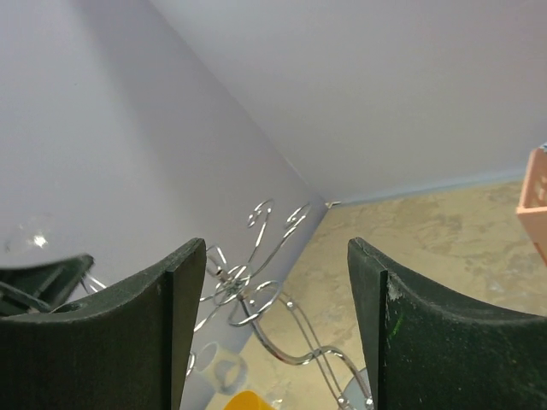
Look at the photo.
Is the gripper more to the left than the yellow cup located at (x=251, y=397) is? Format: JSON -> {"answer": false}
